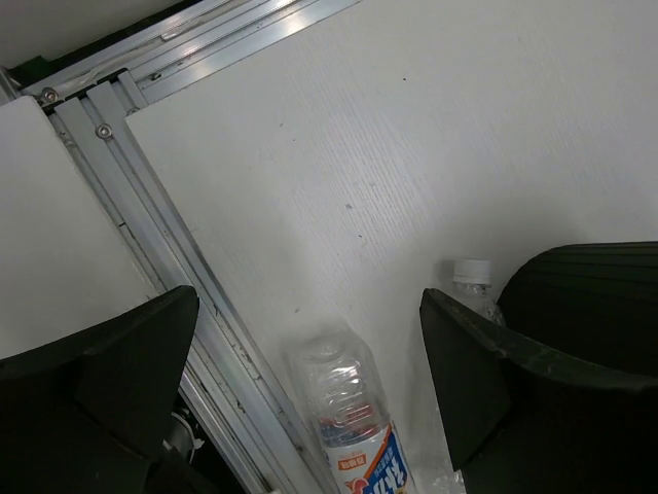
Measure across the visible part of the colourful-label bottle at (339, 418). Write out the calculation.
Actual size: about 6.3 cm
Edge pixels: (312, 428), (386, 403)
Size in pixels = sqrt((386 - 312)^2 + (428 - 403)^2) = 78 px
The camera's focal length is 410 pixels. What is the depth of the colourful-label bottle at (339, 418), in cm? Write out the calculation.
Depth = focal length * actual size / size in pixels = 410 * 6.3 / 78 = 33.1 cm
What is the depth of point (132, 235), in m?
0.342
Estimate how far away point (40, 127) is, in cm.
31.6
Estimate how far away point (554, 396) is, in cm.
6.1
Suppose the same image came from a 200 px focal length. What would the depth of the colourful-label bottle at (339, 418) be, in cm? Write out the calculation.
Depth = focal length * actual size / size in pixels = 200 * 6.3 / 78 = 16.2 cm
